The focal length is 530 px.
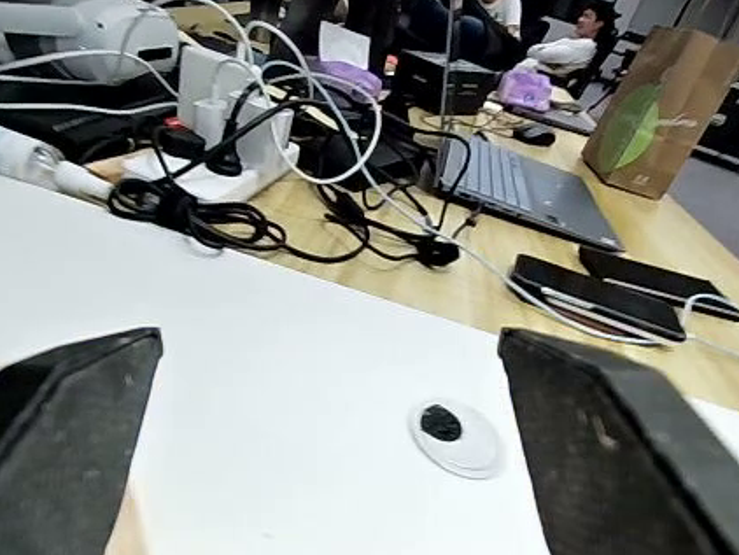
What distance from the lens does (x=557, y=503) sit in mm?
79

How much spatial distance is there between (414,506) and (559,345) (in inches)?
8.12

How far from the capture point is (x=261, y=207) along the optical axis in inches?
20.88

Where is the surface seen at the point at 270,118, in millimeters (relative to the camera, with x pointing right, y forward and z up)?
(-92, 496, 148)

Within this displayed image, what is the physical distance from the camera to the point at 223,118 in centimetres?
51.6

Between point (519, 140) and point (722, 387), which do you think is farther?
point (519, 140)

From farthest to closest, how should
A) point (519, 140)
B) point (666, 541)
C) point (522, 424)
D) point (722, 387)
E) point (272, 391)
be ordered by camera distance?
point (519, 140) > point (722, 387) > point (272, 391) > point (522, 424) > point (666, 541)

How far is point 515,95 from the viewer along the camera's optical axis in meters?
1.50

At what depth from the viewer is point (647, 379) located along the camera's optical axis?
7.0cm

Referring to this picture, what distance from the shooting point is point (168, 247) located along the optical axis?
398 mm

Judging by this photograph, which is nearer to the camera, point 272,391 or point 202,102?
point 272,391

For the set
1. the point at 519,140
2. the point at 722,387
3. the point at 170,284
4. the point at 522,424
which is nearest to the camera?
the point at 522,424

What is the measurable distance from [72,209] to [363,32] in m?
0.81

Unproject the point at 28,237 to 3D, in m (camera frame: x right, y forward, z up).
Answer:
(-0.238, 0.357, 0.028)

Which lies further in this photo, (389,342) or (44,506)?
(389,342)

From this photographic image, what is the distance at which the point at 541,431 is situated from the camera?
8.5cm

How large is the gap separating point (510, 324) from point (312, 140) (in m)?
0.32

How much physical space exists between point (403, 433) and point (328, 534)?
0.273 feet

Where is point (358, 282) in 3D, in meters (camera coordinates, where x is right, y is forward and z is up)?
(-0.010, 0.457, -0.005)

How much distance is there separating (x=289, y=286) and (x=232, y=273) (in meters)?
0.04

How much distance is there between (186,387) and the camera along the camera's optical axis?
0.28 meters

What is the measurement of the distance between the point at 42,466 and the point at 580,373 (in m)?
0.07

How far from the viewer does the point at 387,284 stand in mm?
472
